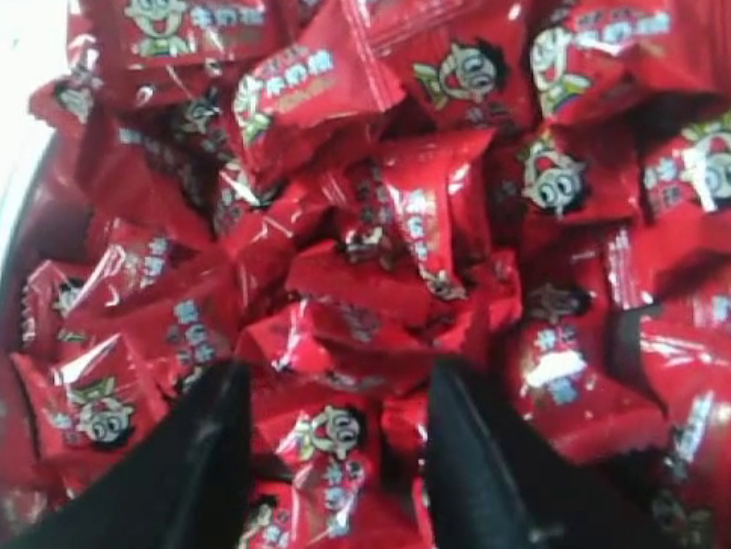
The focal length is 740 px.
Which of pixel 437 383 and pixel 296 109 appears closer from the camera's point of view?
pixel 437 383

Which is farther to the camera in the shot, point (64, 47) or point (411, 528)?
point (64, 47)

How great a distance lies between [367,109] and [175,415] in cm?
6.6

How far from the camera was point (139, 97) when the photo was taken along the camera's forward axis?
15.2 cm

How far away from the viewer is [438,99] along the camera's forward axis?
13.4cm

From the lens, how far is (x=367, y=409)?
6.15 inches

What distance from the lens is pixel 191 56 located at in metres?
0.146

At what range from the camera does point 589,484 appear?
0.083m

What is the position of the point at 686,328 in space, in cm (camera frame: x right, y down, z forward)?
(5.4, 0.9, 12.8)

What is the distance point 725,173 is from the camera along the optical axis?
0.386 ft

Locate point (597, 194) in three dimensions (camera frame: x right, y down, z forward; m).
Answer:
(0.041, -0.014, 0.134)

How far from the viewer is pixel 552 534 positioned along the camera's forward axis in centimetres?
7.3

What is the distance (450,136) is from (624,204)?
0.033 meters

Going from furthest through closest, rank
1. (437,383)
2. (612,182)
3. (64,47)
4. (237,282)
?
(64,47) → (237,282) → (612,182) → (437,383)

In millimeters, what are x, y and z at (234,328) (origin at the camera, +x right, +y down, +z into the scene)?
(-27, 11, 156)

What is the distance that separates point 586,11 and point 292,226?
0.221ft

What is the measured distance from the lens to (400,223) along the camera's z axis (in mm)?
145

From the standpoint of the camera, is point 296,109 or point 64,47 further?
point 64,47

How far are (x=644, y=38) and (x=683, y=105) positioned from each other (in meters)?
0.019

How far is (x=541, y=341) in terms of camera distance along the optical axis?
5.37 inches

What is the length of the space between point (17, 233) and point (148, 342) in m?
0.053

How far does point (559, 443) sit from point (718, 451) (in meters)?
0.025

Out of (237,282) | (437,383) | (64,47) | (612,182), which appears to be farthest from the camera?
(64,47)
